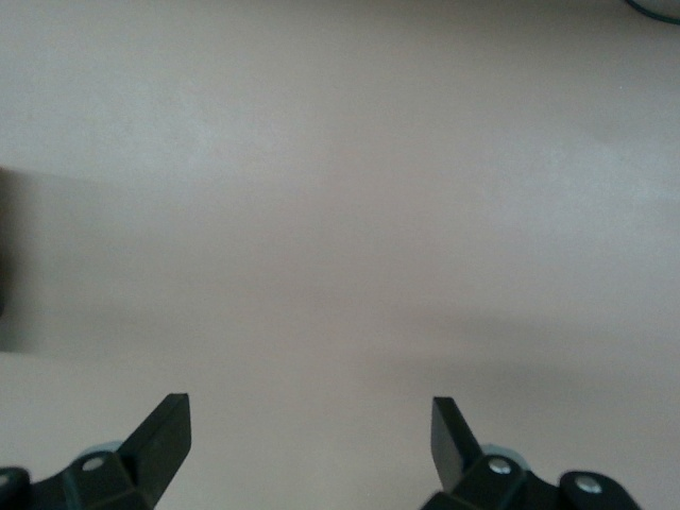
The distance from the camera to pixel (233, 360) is 57.2 centimeters.
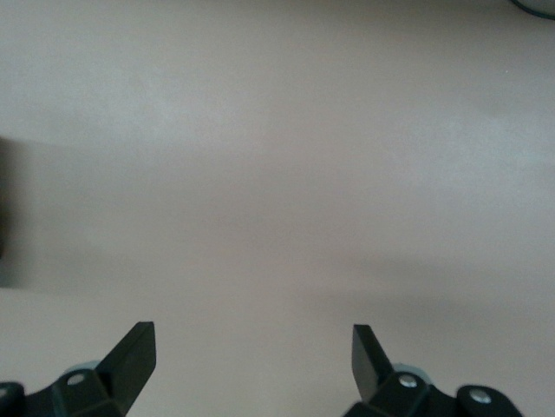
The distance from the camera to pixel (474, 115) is 53.3 centimeters.
